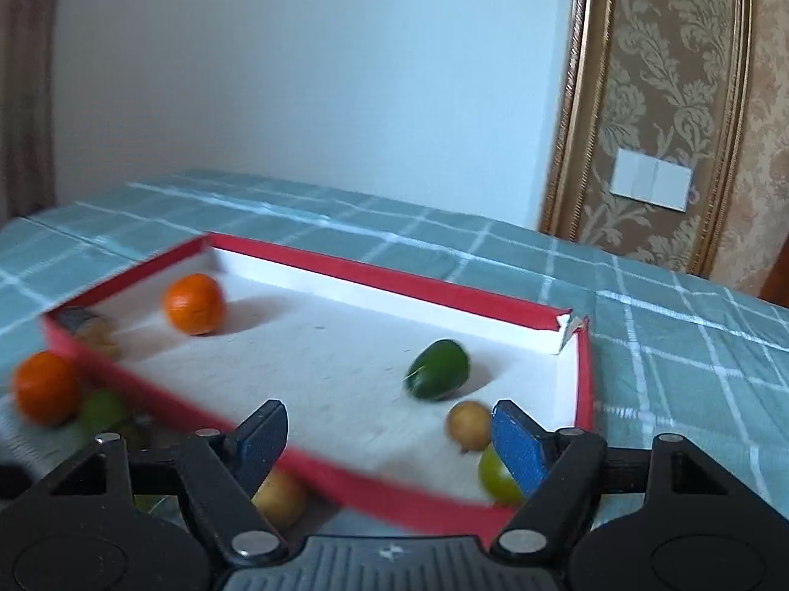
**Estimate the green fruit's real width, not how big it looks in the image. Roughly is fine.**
4 cm.

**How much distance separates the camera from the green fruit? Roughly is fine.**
25 cm.

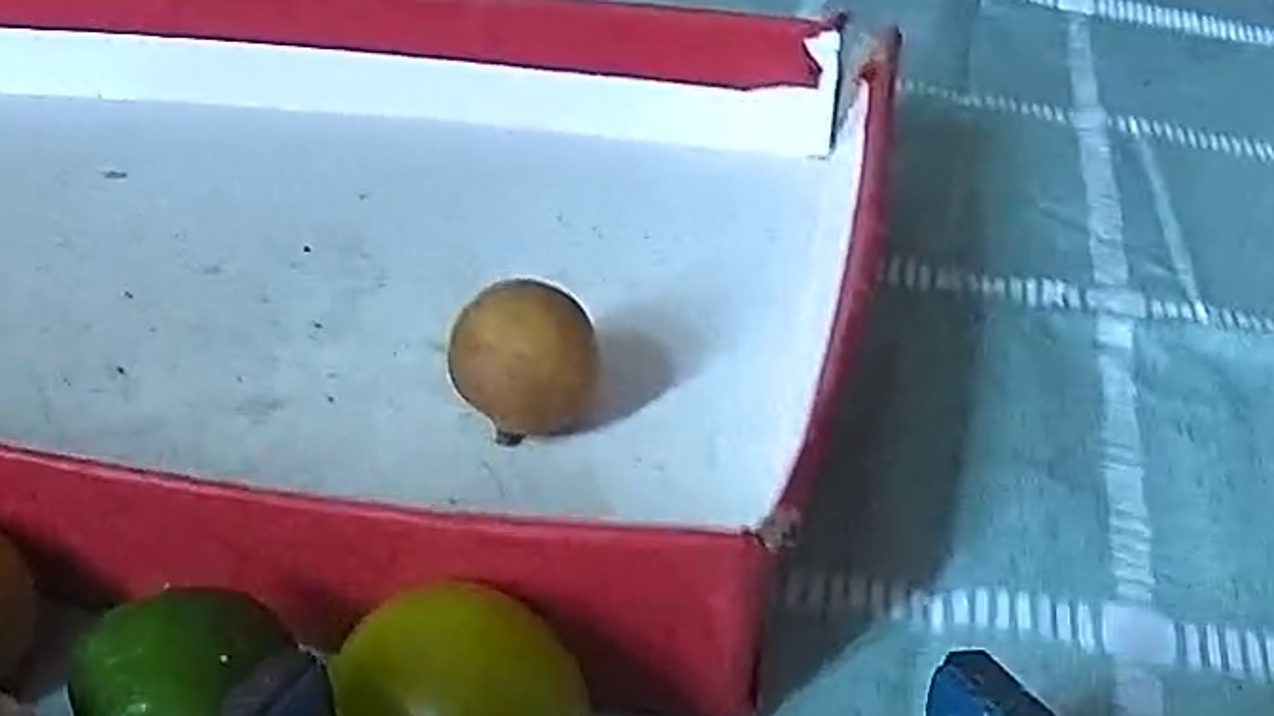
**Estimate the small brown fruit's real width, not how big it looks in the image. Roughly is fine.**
3 cm.

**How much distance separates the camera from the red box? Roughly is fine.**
18 cm.

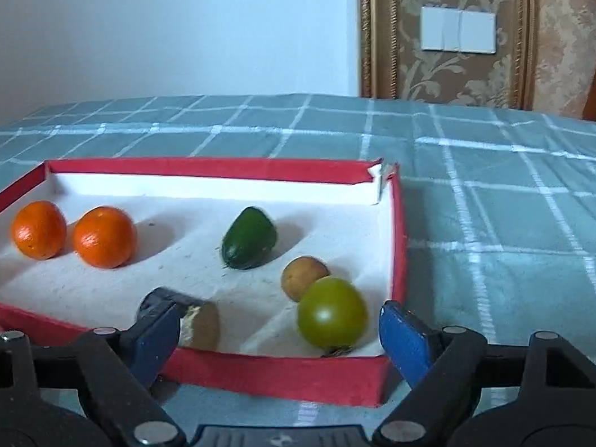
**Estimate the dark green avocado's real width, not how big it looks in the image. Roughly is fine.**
3 cm.

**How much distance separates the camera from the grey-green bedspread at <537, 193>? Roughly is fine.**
32 cm.

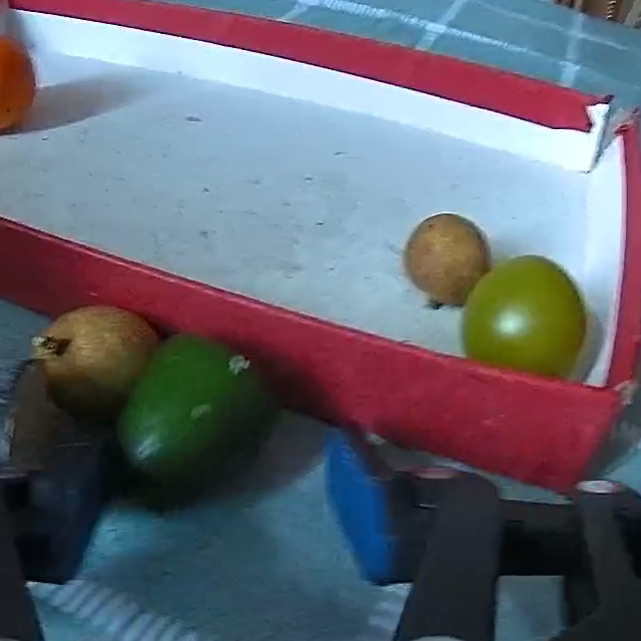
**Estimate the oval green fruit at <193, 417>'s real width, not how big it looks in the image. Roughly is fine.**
3 cm.

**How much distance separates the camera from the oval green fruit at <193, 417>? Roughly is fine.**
14 cm.

